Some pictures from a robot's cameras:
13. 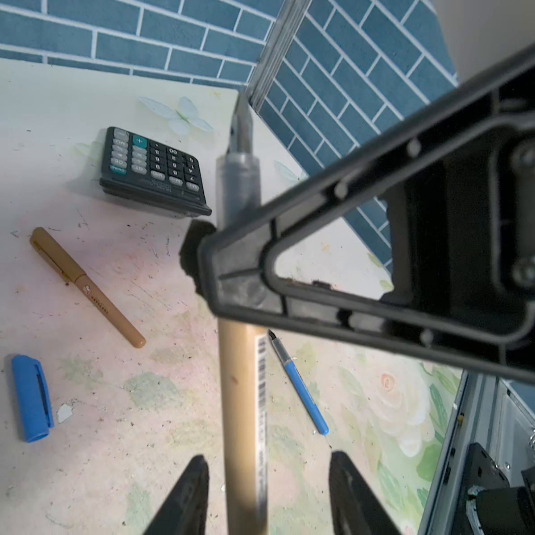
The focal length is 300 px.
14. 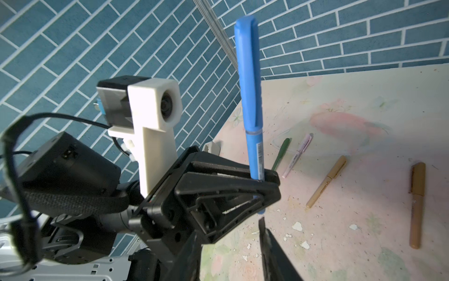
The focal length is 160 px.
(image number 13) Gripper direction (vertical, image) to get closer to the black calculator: up.
